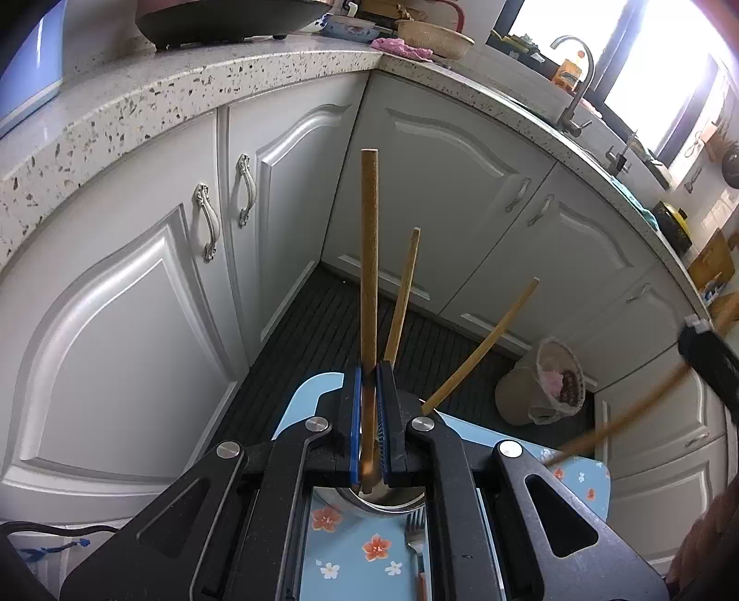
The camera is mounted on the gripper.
By my estimate, the spot at pixel (x=167, y=313) is 268 millimetres from the camera.
By my estimate, the spot at pixel (x=350, y=493) is 140 millimetres from the camera.
By my estimate, the spot at pixel (x=159, y=486) is 334 millimetres from the camera.
By my estimate, the spot at pixel (x=435, y=165) is 600 millimetres from the camera.
By my estimate, the spot at pixel (x=190, y=170) is 205 millimetres from the camera.
By my estimate, the spot at pixel (x=313, y=169) is 508 millimetres from the camera.
The spot at pixel (x=340, y=353) sits 878 millimetres from the camera.
The vector from the spot at pixel (x=167, y=313) to the spot at pixel (x=435, y=165) has a length of 611 millimetres.
